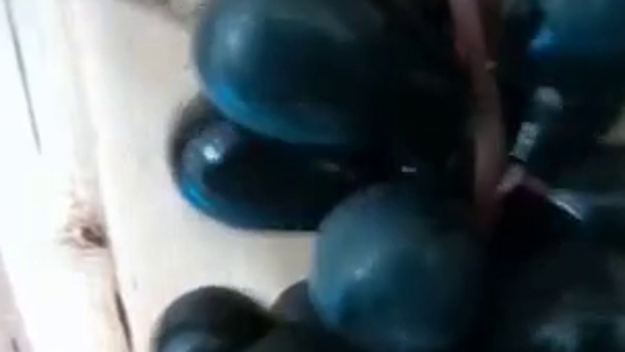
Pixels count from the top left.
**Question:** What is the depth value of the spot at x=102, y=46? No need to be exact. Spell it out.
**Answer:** ninety-five millimetres

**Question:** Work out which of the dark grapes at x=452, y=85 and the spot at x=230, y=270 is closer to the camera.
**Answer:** the dark grapes at x=452, y=85

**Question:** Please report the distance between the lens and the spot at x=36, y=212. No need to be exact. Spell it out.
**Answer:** one hundred eighteen millimetres

